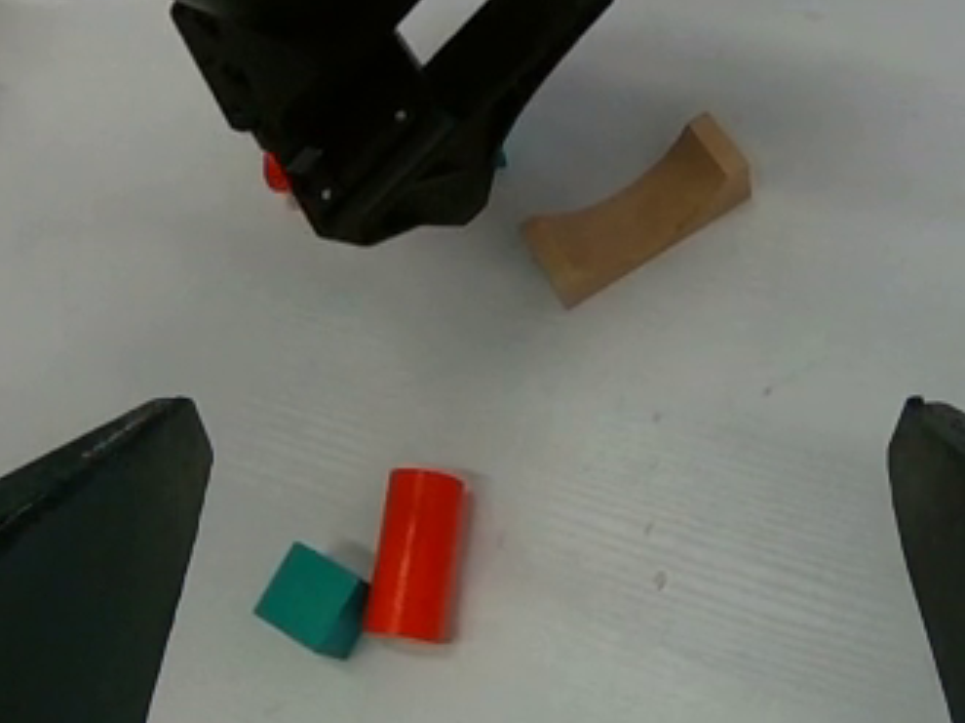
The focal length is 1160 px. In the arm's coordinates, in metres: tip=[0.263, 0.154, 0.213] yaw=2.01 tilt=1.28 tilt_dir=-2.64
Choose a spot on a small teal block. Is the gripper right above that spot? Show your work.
Small teal block: pixel (311, 598)
Where the gripper would land: (689, 625)
Gap right in the picture ≈ -0.110 m
Gap up in the picture ≈ 0.006 m
Picture right, in the arm's axes = (cos(yaw), sin(yaw)) = (cos(2.01), sin(2.01)) = (-0.425, 0.905)
Picture up, in the arm's axes = (-sin(yaw), cos(yaw)) = (-0.905, -0.425)
Move = gap right × picture right + gap up × picture up = -0.110 × (-0.425, 0.905) + 0.006 × (-0.905, -0.425) = (0.041, -0.102) m
Goal = tip + move = (0.263, 0.154) + (0.041, -0.102) = (0.304, 0.052) m
Length of the move = √(0.041² + (-0.102)²) = 0.110 m
Lined up (within 0.02 m)? 0.110 ≥ 0.02, so no
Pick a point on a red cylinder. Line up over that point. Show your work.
Red cylinder: pixel (422, 519)
Where the gripper would land: (689, 625)
Gap right in the picture ≈ -0.077 m
Gap up in the picture ≈ 0.029 m
Picture right, in the arm's axes = (cos(yaw), sin(yaw)) = (cos(2.01), sin(2.01)) = (-0.425, 0.905)
Picture up, in the arm's axes = (-sin(yaw), cos(yaw)) = (-0.905, -0.425)
Move = gap right × picture right + gap up × picture up = -0.077 × (-0.425, 0.905) + 0.029 × (-0.905, -0.425) = (0.006, -0.082) m
Goal = tip + move = (0.263, 0.154) + (0.006, -0.082) = (0.269, 0.072) m
Length of the move = √(0.006² + (-0.082)²) = 0.082 m
Lined up to begin with (within 0.02 m)? 0.082 ≥ 0.02, so no
